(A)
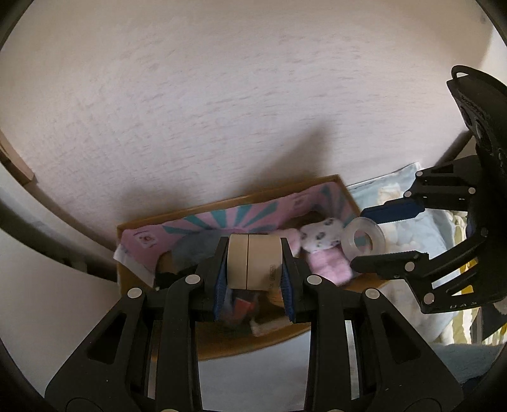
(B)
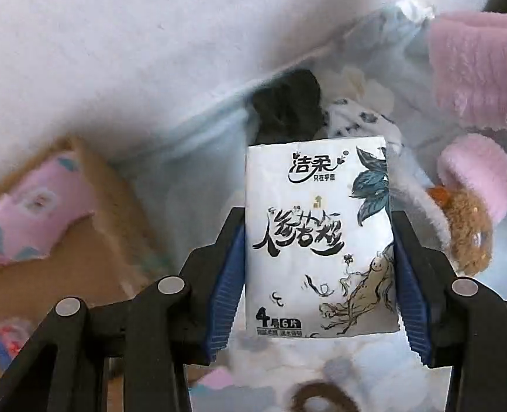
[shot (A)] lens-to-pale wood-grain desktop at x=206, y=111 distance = 5.3 inches
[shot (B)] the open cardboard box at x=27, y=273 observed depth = 11.8 inches
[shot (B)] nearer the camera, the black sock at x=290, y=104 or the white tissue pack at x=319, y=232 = the white tissue pack
